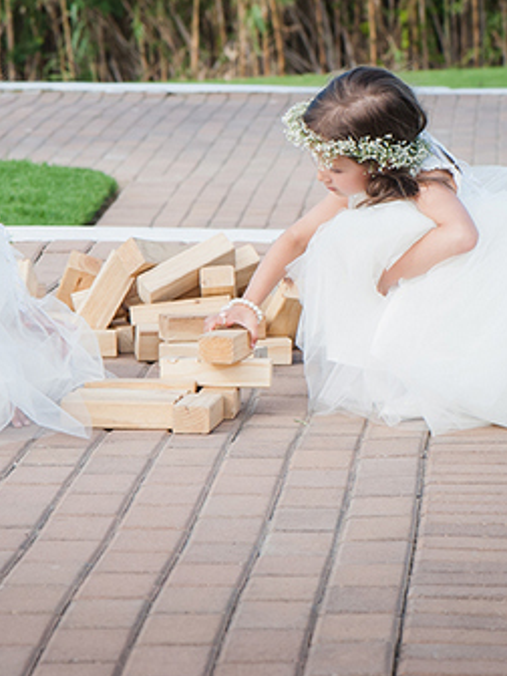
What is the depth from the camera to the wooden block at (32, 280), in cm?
477.7
